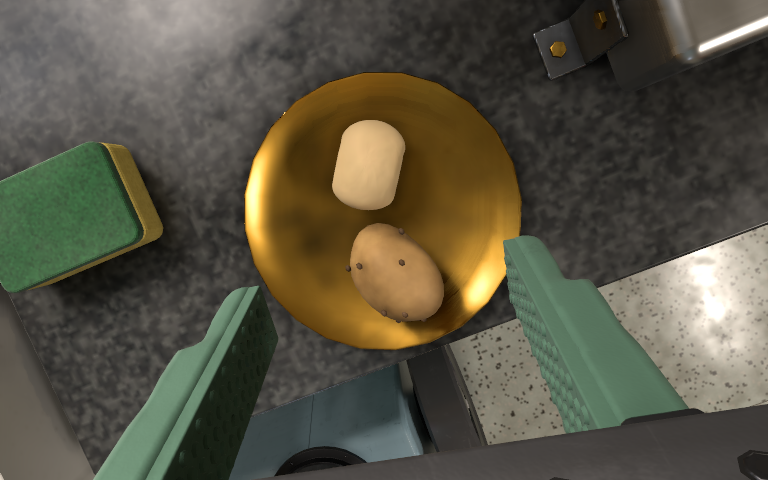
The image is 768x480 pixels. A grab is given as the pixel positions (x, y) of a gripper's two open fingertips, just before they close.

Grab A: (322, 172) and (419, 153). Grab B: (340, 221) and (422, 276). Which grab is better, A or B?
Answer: A

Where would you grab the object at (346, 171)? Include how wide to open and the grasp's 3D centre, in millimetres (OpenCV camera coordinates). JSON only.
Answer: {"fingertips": [[325, 155], [418, 177]], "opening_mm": 58, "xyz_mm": [-8, -45, 306]}

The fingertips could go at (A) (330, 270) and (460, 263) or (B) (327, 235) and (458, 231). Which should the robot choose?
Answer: A

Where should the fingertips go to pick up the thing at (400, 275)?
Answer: [[354, 309], [434, 232]]

